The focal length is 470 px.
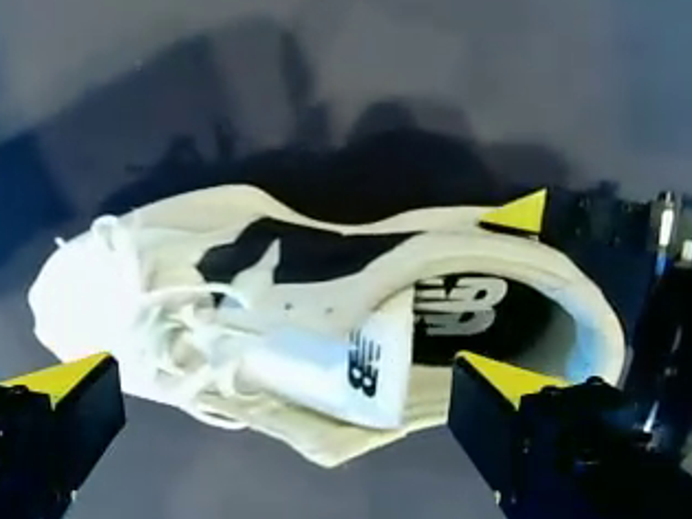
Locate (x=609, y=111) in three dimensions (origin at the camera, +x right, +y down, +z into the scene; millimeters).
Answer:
(162, -81, 238)

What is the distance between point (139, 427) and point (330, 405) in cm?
19.2

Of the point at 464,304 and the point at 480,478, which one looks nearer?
the point at 464,304

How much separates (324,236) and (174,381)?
0.294 feet

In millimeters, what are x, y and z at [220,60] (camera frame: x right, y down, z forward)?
(-69, -110, 234)

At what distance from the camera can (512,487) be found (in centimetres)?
7.8

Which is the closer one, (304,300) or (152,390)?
(304,300)

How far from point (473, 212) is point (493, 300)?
0.052 meters

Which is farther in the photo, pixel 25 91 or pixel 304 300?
pixel 25 91

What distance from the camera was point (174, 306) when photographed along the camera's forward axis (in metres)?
0.184

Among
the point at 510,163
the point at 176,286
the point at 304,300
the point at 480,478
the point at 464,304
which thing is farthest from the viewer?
the point at 480,478

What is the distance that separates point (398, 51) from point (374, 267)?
0.432ft

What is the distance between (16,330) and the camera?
0.273 metres

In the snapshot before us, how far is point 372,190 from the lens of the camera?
0.250m

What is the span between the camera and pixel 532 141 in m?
0.243

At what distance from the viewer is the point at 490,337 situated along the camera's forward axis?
8.87 inches

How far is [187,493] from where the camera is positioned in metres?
0.297

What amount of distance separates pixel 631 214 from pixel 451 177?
0.333 feet

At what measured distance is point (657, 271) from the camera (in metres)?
0.177

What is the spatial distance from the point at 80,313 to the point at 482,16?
26.7 centimetres

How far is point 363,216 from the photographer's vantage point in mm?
253

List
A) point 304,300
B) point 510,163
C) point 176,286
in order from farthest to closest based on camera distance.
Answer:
point 510,163, point 176,286, point 304,300

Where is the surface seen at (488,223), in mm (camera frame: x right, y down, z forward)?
(70, -16, 220)
